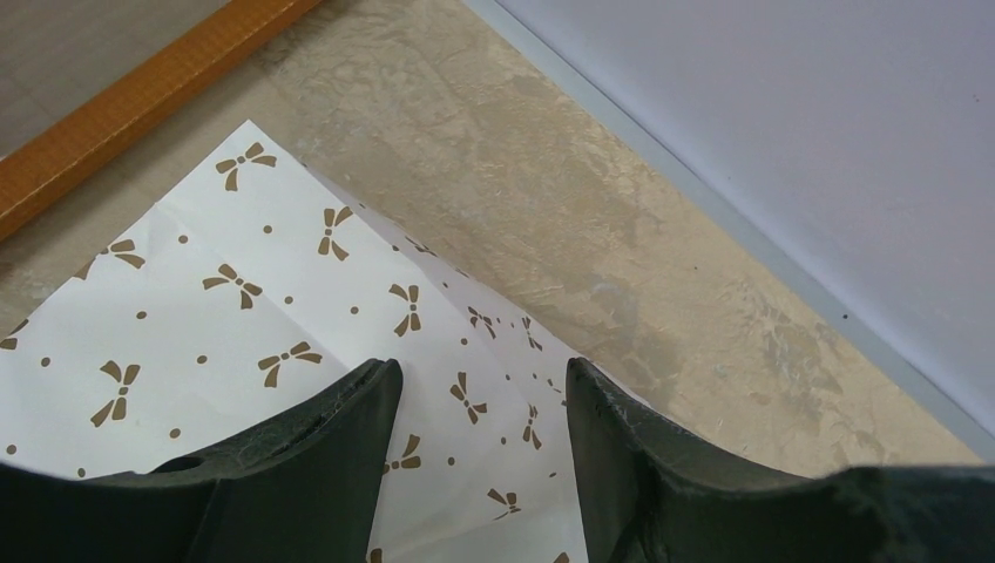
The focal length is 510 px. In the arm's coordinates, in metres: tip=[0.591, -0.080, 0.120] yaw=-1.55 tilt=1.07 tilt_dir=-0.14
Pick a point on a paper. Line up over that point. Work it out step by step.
Paper: pixel (261, 286)
Spot straight below the gripper: (474, 369)
Error right in the image ≈ -0.064 m
Error up in the image ≈ 0.024 m
Image right, in the arm's axes = (cos(yaw), sin(yaw)) = (cos(-1.55), sin(-1.55)) = (0.021, -1.000)
Image up, in the arm's axes = (-sin(yaw), cos(yaw)) = (1.000, 0.021)
Move = error right * image right + error up * image up = -0.064 * (0.021, -1.000) + 0.024 * (1.000, 0.021) = (0.023, 0.065) m
Goal = tip + move = (0.591, -0.080) + (0.023, 0.065) = (0.614, -0.015) m
Length of the move = sqrt(0.023^2 + 0.065^2) = 0.069 m
Already lined up (within 0.02 m)? 0.069 >= 0.02, so no
